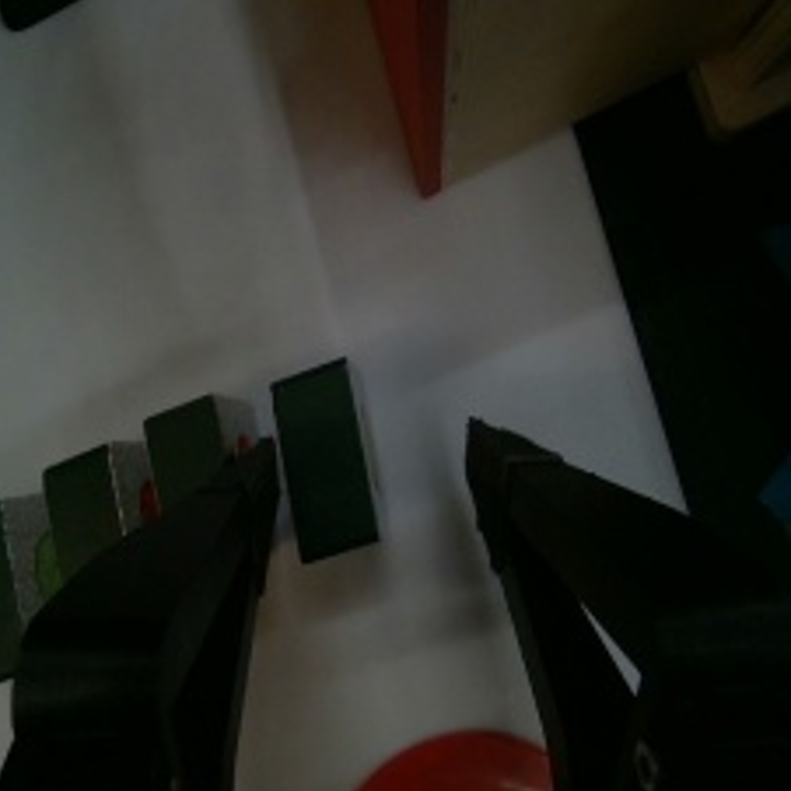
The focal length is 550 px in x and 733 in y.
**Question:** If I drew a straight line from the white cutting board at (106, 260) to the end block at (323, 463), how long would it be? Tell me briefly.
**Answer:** Estimated: 107 mm.

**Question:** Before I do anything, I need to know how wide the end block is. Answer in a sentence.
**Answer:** It measures about 19 mm.

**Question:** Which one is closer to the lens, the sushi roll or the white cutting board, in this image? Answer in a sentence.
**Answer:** That's the sushi roll.

